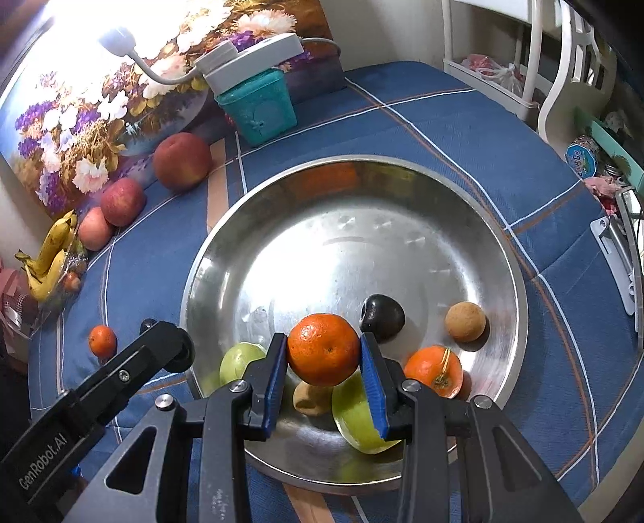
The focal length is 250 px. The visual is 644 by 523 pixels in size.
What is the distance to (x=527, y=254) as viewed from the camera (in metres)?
0.151

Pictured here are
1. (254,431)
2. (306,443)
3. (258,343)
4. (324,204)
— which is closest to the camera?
(254,431)

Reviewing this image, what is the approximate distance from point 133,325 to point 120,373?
0.609 feet

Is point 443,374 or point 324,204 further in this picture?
point 324,204

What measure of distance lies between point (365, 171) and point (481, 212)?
9.7 cm

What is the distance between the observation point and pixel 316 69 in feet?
0.891

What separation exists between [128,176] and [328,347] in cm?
42.0

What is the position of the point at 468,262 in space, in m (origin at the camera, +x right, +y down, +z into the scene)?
(0.106, -0.010, 0.155)

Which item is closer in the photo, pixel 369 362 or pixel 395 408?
pixel 395 408

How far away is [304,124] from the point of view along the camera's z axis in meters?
0.276

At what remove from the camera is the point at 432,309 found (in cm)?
15.8

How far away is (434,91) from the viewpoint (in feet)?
0.877

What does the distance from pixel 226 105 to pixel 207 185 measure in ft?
0.329

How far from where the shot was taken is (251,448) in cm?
11.8

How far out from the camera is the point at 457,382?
0.366ft

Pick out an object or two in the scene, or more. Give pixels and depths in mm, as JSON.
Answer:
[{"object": "orange tangerine", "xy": [323, 349], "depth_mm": 109}]

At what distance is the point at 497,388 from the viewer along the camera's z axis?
101mm

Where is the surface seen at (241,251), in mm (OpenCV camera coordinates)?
(-67, -21, 199)
